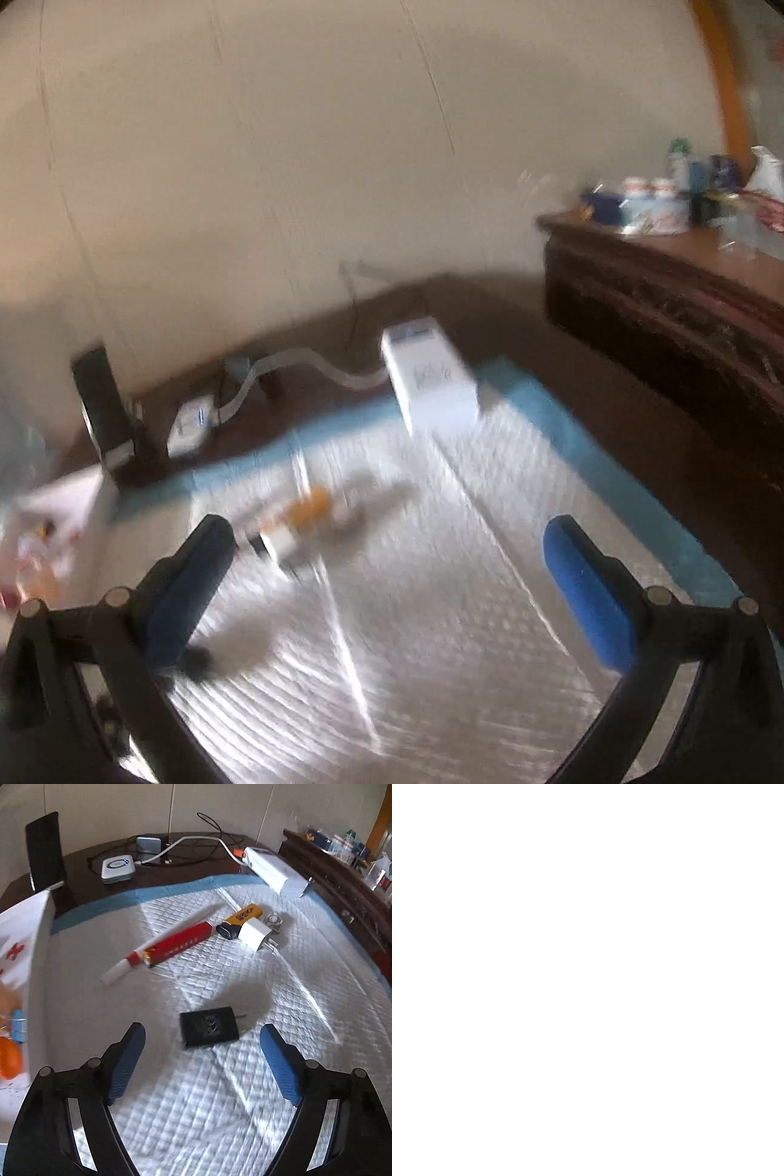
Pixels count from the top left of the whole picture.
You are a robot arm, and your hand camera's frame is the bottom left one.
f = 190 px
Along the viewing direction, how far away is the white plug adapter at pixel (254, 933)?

7.6 inches

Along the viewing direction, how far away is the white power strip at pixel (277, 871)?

10.5 inches

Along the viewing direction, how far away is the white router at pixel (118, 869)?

10.1 inches

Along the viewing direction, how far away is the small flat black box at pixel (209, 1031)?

5.2 inches

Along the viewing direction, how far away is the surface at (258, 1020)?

6.3 inches

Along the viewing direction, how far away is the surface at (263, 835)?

22.7 inches

